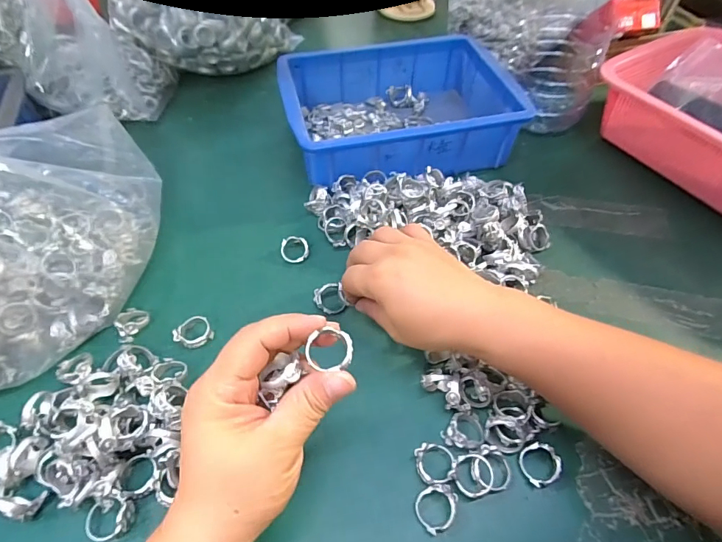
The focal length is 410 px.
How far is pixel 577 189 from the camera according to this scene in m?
0.449

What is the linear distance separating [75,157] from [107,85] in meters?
0.127

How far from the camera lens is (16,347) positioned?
0.303m

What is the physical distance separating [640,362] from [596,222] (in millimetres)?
226

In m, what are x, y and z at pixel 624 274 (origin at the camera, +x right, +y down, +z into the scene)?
(0.245, 0.003, 0.383)

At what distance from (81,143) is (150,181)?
0.066 metres

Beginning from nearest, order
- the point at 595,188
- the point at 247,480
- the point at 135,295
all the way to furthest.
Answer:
the point at 247,480
the point at 135,295
the point at 595,188

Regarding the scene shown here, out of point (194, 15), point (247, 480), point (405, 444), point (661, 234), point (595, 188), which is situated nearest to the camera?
point (247, 480)

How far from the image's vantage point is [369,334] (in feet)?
1.112

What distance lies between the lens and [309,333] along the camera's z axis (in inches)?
8.74

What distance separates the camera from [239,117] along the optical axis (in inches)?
20.48

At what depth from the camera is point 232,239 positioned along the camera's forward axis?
0.403 metres

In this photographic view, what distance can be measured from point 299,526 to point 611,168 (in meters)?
0.473

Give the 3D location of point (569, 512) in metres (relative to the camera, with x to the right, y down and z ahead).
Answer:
(0.136, 0.157, 0.269)

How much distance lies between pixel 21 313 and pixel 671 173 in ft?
2.020

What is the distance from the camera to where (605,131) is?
48.0 cm

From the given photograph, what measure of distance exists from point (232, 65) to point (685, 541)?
0.647 metres

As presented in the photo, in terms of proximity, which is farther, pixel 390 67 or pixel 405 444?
pixel 390 67

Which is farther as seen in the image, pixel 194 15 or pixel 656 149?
pixel 194 15

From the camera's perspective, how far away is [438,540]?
25.8 centimetres

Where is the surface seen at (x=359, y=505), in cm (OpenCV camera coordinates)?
(-0.1, 15.3, 27.0)

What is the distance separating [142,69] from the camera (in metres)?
0.516

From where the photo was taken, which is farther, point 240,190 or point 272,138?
point 272,138
